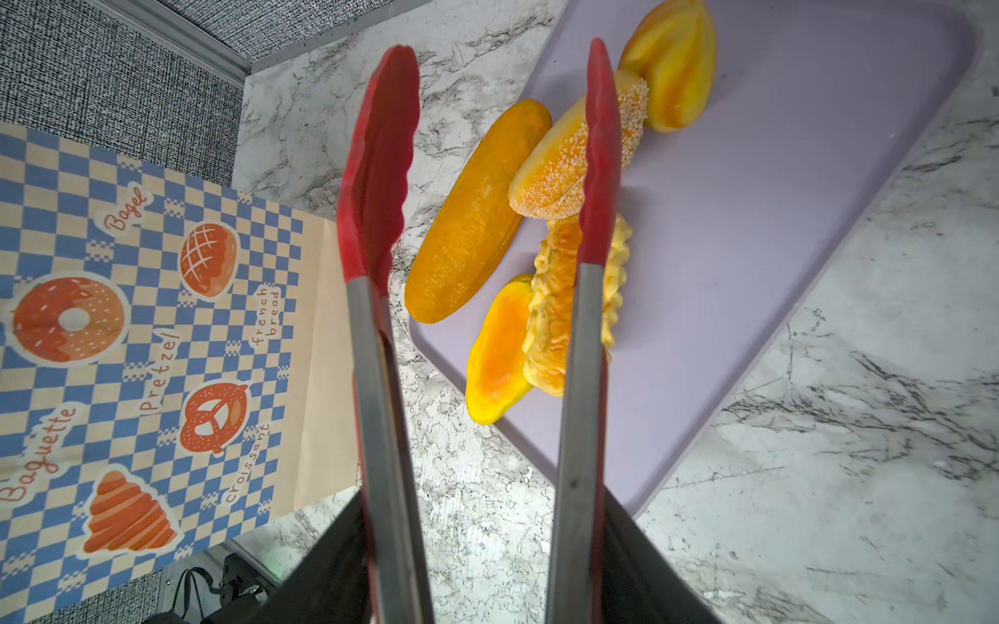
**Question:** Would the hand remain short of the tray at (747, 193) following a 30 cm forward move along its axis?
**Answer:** Nope.

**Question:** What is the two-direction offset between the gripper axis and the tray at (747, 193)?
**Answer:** Right by 18.9 cm; up by 3.9 cm.

